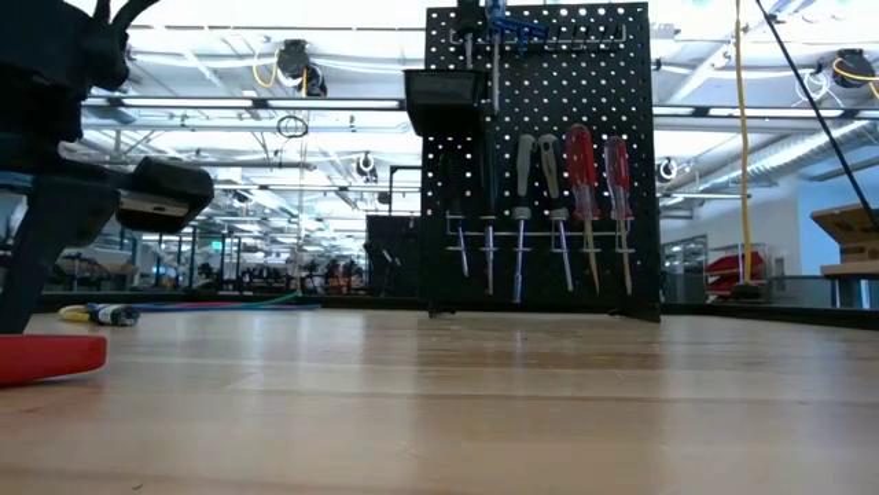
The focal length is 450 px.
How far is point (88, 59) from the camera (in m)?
0.17
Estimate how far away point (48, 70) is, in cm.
16.2
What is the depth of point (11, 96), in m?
0.18
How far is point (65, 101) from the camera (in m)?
0.19
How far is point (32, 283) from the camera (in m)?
0.19
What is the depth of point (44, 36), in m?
0.16
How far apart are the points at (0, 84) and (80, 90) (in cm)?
3.1
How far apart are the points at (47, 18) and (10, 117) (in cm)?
5.5
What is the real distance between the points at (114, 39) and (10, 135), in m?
0.07
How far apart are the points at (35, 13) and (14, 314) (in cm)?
11.6
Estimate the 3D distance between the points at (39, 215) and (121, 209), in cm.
6.8
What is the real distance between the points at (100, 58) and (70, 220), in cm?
7.4
